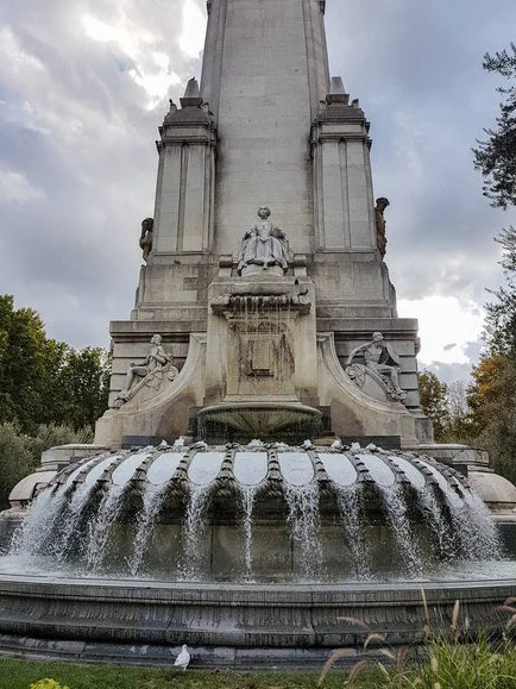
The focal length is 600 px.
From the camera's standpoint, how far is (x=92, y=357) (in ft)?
165

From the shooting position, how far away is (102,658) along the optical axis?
17.3ft

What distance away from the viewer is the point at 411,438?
14.9m

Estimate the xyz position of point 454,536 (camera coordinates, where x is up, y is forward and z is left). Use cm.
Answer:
(-295, 927, -303)

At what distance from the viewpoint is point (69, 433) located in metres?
36.6

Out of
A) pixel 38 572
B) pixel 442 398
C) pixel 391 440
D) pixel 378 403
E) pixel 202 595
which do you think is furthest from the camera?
pixel 442 398

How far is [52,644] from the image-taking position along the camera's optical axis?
552 centimetres

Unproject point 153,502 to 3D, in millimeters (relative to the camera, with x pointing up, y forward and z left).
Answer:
(-2240, 8520, 1474)

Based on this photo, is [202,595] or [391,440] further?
[391,440]

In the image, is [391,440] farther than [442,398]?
No

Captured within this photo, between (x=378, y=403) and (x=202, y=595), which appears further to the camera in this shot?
(x=378, y=403)

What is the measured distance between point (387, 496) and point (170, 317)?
1068 cm

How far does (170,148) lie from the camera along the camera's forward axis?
67.3 ft

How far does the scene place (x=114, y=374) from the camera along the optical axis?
17157 millimetres

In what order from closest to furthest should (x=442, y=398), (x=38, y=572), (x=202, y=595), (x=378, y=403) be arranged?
1. (x=202, y=595)
2. (x=38, y=572)
3. (x=378, y=403)
4. (x=442, y=398)

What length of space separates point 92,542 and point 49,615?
3089mm

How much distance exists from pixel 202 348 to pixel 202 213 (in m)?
5.49

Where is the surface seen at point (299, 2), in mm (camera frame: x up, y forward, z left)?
(13451, 23712, -1616)

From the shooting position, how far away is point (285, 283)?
50.8ft

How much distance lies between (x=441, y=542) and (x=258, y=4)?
22309 mm

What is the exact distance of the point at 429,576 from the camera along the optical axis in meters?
8.14

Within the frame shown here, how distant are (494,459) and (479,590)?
27.3m

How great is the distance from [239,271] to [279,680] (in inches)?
506
